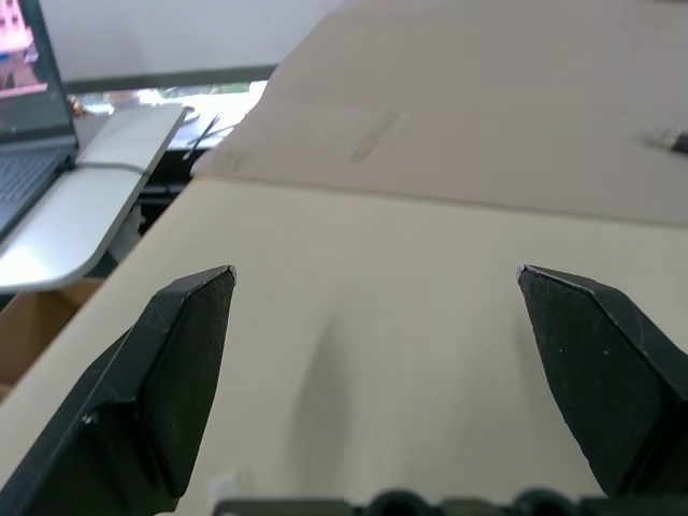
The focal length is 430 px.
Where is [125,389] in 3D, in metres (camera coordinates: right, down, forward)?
(-0.030, 0.018, 0.058)

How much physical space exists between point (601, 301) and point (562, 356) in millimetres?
15

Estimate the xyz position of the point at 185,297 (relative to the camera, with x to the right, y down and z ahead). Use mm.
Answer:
(-28, 7, 74)

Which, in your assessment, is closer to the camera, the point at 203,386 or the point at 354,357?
the point at 203,386

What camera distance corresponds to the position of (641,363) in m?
0.064

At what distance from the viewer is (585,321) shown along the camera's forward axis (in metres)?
0.078

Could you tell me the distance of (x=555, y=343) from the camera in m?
0.087

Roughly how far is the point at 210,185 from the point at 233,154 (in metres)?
0.038

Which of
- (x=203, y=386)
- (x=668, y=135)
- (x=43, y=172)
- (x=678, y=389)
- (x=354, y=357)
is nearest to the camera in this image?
(x=678, y=389)

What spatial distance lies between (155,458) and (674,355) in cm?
8.0

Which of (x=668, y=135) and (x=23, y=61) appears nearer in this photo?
(x=668, y=135)

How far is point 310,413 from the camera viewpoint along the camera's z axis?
0.148m

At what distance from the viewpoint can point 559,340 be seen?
86 mm

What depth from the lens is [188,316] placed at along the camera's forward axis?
0.240 feet

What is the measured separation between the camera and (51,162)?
526mm

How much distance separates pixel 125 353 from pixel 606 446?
0.262 feet

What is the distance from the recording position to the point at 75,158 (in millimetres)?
552

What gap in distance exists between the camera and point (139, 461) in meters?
0.063

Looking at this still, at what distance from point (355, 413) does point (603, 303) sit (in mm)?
94

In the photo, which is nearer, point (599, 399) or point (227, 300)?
point (599, 399)

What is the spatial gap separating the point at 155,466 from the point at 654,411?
0.075 meters

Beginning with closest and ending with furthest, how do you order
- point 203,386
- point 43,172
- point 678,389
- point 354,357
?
1. point 678,389
2. point 203,386
3. point 354,357
4. point 43,172

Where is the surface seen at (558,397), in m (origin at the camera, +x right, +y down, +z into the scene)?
(0.044, 0.028, 0.086)
